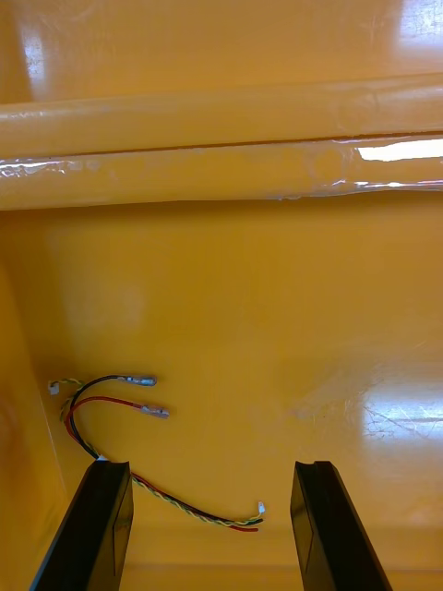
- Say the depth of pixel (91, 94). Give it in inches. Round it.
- 6 in
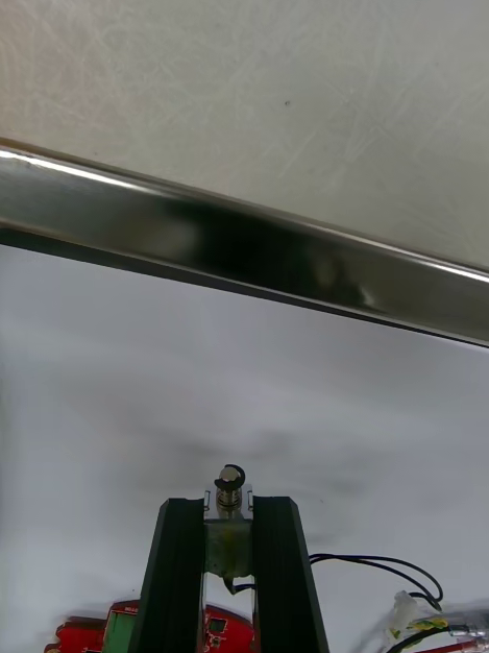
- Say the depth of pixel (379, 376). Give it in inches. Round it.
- 4 in
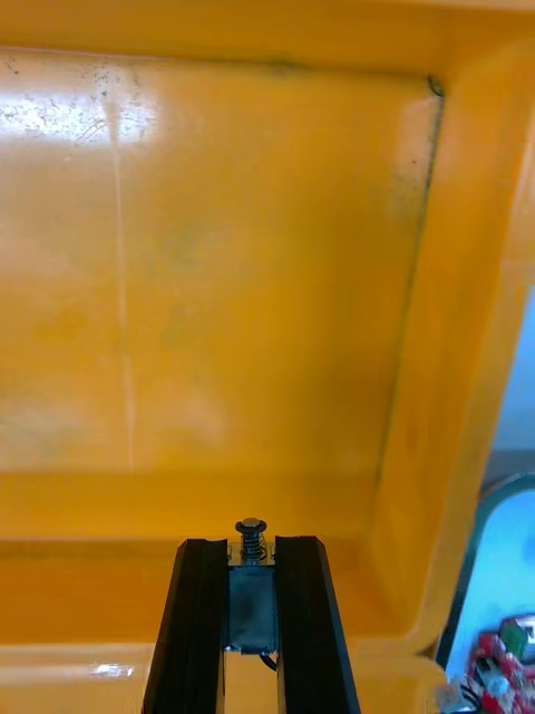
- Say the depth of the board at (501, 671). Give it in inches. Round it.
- 13 in
